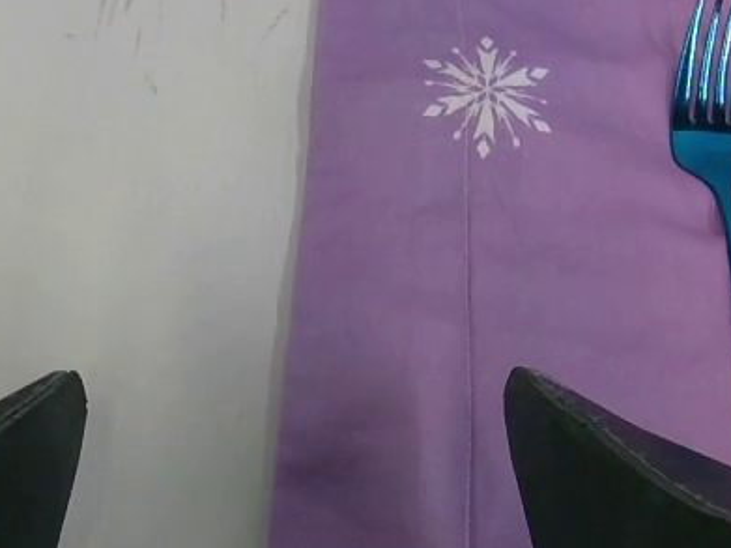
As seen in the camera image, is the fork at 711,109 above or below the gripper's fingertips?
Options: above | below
above
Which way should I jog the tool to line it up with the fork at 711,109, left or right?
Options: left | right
right
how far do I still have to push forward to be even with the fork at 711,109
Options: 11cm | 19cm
11cm
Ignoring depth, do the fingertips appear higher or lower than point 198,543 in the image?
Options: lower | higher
higher
